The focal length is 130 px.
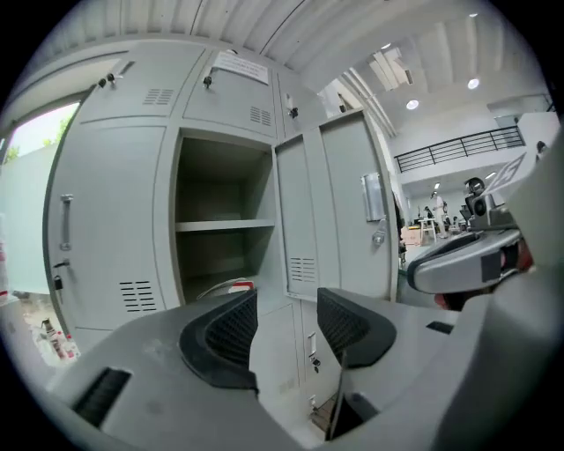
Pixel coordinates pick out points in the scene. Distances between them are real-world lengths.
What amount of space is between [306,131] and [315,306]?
492 mm

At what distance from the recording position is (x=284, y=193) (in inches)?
13.49

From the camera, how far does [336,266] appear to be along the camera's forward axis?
0.249m

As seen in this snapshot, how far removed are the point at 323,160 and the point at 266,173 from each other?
21.5 centimetres

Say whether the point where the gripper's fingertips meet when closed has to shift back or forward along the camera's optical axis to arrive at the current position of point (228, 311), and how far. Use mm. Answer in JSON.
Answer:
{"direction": "back", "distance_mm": 50}

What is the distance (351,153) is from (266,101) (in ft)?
1.121

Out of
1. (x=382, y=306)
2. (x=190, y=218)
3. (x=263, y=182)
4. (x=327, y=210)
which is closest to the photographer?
(x=382, y=306)

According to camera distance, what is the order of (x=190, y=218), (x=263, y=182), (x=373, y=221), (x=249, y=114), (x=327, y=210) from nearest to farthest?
(x=373, y=221) < (x=327, y=210) < (x=249, y=114) < (x=263, y=182) < (x=190, y=218)

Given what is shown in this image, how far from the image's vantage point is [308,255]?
0.986 feet

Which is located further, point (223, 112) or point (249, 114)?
point (249, 114)

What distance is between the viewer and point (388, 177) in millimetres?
194

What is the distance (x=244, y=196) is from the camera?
0.613 metres

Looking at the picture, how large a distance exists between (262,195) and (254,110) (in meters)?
0.272

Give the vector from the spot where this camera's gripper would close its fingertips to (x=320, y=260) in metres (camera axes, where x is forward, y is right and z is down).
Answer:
(0.163, 0.069, 0.022)

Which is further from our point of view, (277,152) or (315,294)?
(277,152)

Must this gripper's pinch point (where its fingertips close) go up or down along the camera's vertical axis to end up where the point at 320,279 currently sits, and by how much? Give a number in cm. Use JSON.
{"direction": "down", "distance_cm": 6.6}

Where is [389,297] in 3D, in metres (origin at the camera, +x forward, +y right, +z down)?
(0.192, 0.198, 0.136)

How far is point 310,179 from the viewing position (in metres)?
0.284

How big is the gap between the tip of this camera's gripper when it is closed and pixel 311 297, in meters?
0.210

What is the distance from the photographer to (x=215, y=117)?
25.1 centimetres

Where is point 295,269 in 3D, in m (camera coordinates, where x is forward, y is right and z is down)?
(0.323, 0.029, 0.113)

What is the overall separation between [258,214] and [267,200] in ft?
0.276

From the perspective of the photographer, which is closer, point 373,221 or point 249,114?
point 373,221

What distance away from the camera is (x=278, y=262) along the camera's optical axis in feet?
1.269

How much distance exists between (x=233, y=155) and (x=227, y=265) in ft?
1.619

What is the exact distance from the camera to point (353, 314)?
52 millimetres

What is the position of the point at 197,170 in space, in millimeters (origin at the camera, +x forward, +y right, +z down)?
(429, -324, -206)
